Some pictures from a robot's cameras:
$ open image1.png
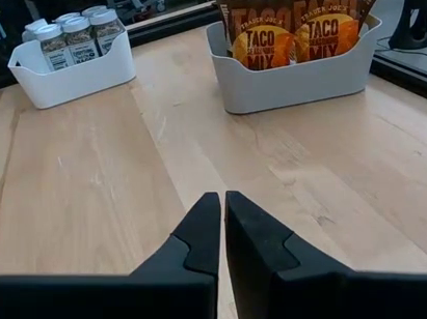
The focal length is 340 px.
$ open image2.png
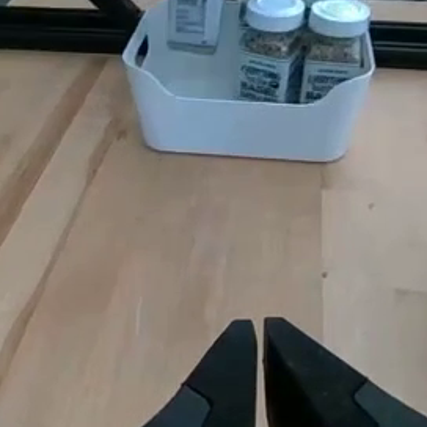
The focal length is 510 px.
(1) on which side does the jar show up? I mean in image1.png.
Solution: left
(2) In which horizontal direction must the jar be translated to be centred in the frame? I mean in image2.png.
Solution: left
